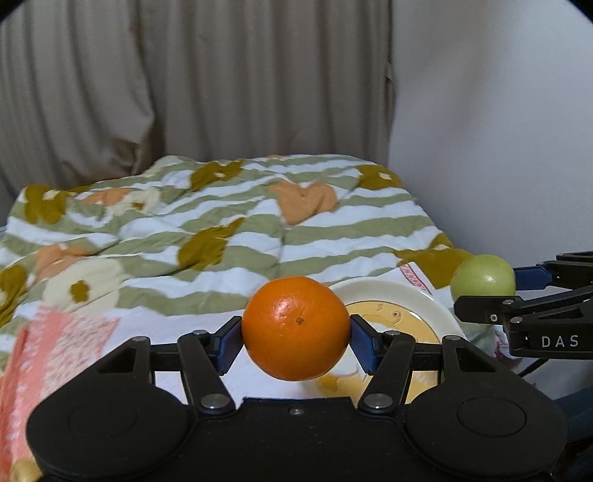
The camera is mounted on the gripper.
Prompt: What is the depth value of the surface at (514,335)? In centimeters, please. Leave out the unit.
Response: 10.4

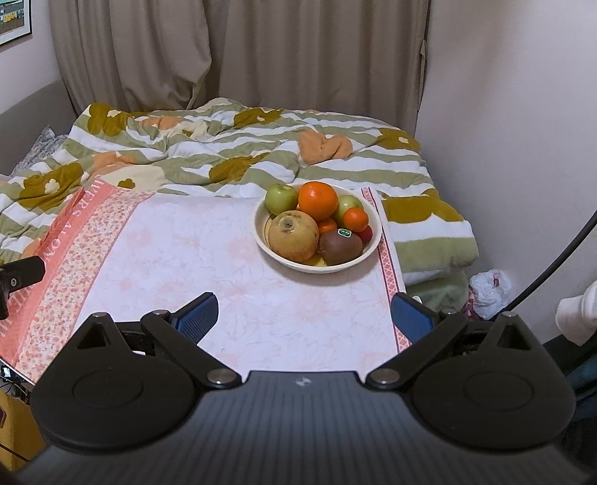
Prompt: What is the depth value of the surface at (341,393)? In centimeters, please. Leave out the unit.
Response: 5.1

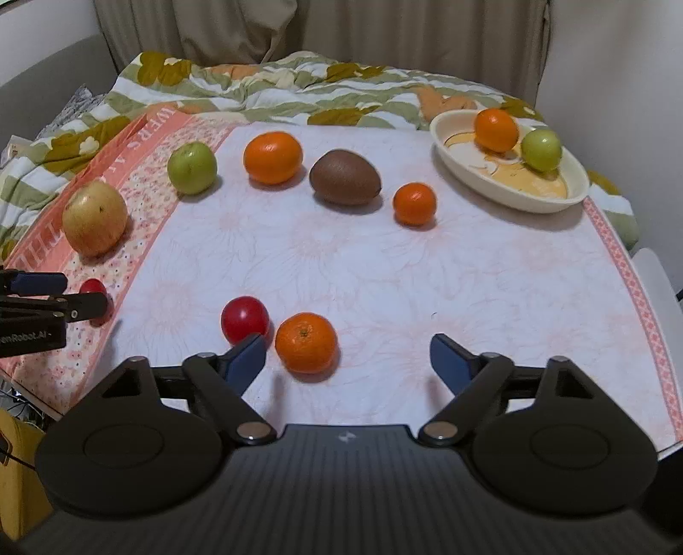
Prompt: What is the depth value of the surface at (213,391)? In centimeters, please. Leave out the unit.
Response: 7.2

